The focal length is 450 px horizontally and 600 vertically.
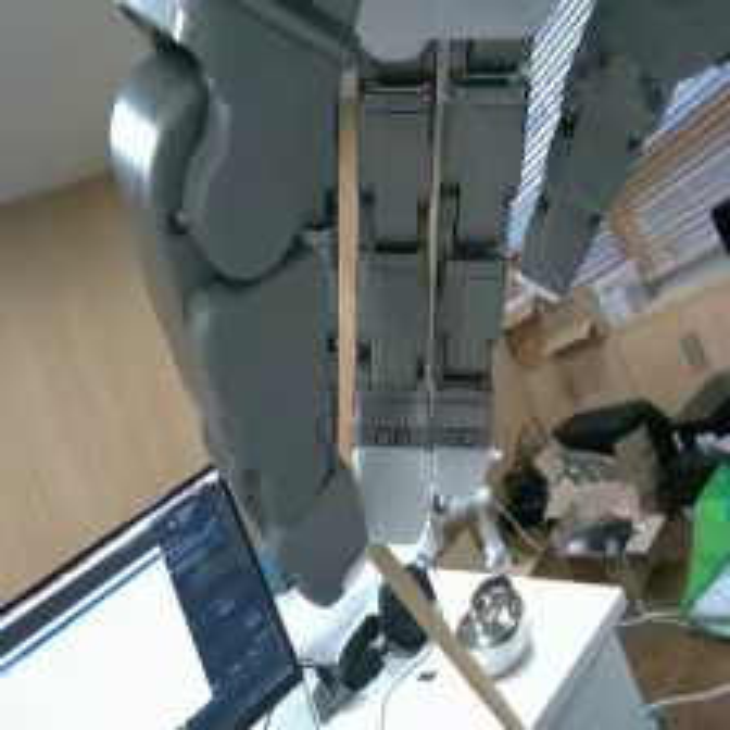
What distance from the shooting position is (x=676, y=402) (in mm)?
2440

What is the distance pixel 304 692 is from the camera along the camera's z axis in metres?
0.903

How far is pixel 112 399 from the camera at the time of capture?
229.5cm

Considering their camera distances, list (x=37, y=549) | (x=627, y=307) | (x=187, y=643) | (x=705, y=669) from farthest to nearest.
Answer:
(x=627, y=307) > (x=37, y=549) > (x=705, y=669) > (x=187, y=643)

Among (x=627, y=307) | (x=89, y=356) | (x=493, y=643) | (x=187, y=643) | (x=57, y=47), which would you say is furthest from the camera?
(x=627, y=307)

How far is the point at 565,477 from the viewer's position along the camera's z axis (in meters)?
2.474

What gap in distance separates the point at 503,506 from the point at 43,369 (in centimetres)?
276.6

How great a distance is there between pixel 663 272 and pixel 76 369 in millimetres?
3178

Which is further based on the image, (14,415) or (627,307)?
(627,307)

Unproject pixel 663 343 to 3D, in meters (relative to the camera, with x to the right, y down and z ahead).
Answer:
(1.595, -0.081, 2.411)

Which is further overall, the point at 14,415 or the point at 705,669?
the point at 14,415

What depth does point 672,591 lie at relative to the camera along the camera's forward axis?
1.713 m

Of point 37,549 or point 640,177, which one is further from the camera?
point 640,177

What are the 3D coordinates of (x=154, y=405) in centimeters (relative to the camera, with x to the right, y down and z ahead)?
(-114.6, 16.9, 237.2)

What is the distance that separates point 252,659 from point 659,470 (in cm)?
194.6

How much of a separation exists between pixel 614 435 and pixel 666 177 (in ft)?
3.645

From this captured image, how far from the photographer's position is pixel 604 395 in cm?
278.4

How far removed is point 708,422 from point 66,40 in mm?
2779

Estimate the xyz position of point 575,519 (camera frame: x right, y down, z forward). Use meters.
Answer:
(0.956, 0.549, 2.070)

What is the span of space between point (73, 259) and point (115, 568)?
205.5 centimetres

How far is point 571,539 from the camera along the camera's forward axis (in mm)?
1974

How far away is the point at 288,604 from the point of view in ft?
2.789

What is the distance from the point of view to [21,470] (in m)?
2.094
